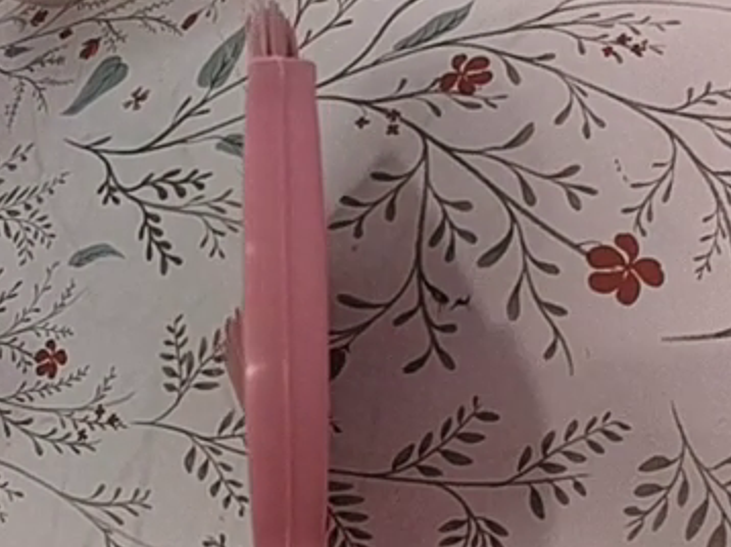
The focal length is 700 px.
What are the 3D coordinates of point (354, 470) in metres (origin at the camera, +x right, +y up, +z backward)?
(-0.002, -0.049, -0.170)

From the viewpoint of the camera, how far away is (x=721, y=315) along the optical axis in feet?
0.503

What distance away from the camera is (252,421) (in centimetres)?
7.7

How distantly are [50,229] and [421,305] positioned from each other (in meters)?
0.145

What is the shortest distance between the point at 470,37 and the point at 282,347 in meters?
0.157

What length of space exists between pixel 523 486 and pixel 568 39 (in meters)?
0.126

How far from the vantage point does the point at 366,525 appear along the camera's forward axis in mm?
164

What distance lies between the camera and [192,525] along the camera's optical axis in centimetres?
17.8

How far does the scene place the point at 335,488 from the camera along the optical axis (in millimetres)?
170

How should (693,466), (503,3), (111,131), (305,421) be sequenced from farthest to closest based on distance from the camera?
(111,131) > (503,3) > (693,466) > (305,421)

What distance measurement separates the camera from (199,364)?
196 millimetres

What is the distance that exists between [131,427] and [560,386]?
0.402ft

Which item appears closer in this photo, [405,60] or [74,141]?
[405,60]

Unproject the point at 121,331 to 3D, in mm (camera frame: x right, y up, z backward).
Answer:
(-77, -19, -210)

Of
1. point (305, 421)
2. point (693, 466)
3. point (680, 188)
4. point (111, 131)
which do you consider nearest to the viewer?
point (305, 421)

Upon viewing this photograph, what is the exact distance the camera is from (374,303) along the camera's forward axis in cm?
18.5

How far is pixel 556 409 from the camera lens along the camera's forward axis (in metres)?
0.159

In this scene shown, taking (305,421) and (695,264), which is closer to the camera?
(305,421)

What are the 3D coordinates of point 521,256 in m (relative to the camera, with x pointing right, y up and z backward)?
(0.040, 0.004, -0.176)

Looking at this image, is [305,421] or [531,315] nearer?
[305,421]

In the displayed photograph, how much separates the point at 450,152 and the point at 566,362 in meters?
0.068

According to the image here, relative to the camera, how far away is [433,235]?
0.610 ft

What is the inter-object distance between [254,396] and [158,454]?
0.419 ft
